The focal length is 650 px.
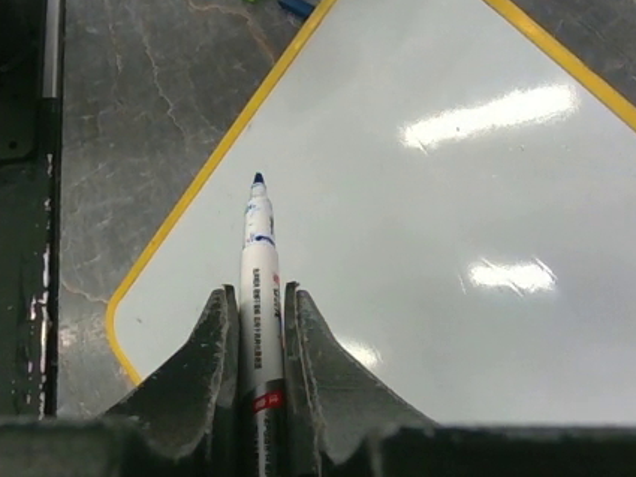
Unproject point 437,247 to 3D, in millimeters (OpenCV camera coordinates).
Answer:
(48, 4, 268)

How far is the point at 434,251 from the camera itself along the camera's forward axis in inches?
10.57

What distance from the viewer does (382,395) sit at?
8.5cm

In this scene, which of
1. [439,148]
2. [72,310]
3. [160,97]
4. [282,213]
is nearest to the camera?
[439,148]

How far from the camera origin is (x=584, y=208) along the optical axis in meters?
0.24

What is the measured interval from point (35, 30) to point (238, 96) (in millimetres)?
166

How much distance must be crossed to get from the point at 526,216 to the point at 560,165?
0.02 m

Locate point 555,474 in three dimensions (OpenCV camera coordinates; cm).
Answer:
(1.2, 1.2, 3.3)

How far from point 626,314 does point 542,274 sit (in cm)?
3.1

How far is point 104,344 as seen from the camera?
40.5cm

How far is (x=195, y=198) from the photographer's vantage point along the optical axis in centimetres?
33.3

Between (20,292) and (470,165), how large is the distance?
30.8 cm

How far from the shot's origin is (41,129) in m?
0.46

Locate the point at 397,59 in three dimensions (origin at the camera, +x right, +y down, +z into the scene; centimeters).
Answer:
(3.2, -7.3, 26.6)

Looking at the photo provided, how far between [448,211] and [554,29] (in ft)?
0.97

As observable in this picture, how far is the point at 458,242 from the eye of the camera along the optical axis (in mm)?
263

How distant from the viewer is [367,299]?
28.7 centimetres

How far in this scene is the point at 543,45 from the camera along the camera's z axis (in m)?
0.24

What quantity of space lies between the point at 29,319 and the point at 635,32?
18.67 inches

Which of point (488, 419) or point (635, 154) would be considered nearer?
point (635, 154)

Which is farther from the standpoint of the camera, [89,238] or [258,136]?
[89,238]

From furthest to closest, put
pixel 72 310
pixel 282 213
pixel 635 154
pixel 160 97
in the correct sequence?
1. pixel 160 97
2. pixel 72 310
3. pixel 282 213
4. pixel 635 154
